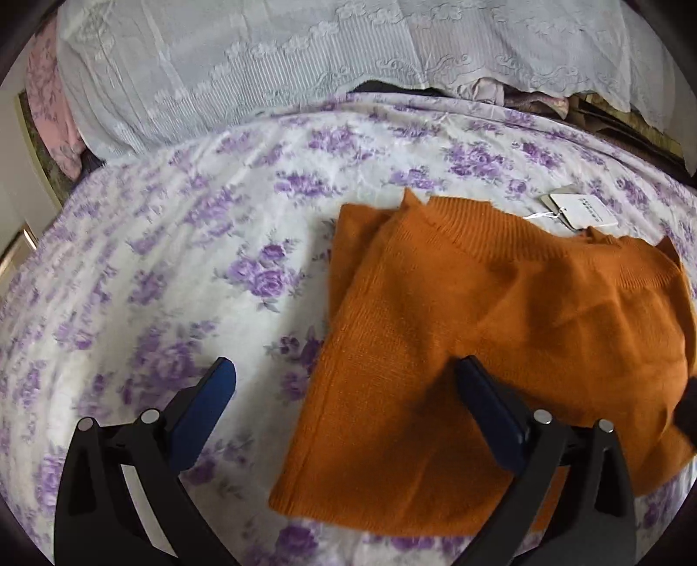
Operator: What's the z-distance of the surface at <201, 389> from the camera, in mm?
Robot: Approximately 81 mm
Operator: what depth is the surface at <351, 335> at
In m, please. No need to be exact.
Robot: Approximately 0.11 m
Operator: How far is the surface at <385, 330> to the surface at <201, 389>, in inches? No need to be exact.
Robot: Approximately 3 in
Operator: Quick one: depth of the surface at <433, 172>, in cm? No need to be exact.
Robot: Approximately 24 cm
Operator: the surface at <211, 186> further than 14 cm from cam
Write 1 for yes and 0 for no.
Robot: 1
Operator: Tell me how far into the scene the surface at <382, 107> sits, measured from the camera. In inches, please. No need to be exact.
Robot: Approximately 13 in
